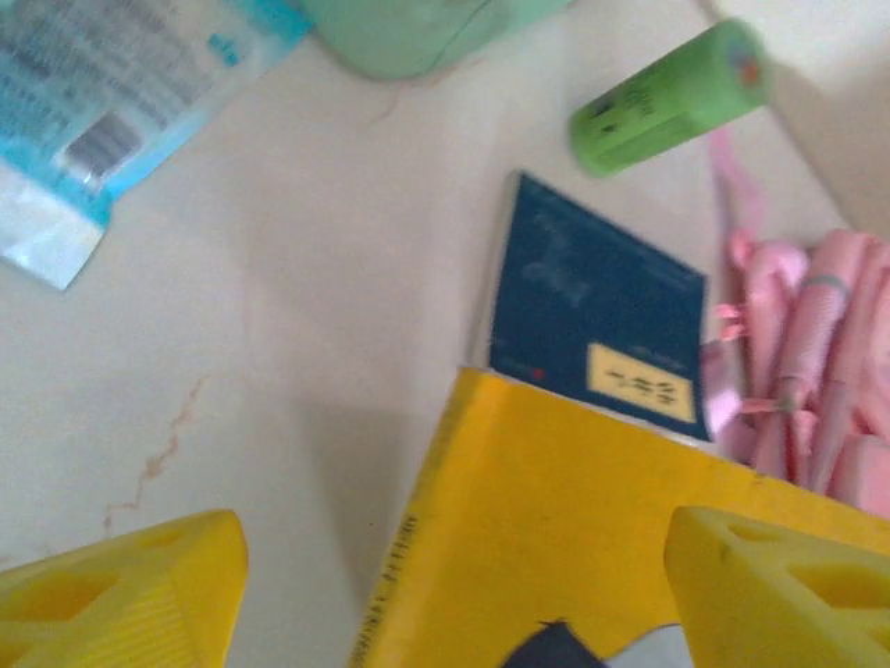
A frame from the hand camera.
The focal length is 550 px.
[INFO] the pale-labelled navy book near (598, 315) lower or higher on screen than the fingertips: Higher
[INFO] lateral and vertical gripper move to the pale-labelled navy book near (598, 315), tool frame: Right 92 millimeters, then down 74 millimeters
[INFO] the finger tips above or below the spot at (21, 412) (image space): Below
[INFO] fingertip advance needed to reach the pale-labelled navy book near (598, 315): 247 millimeters
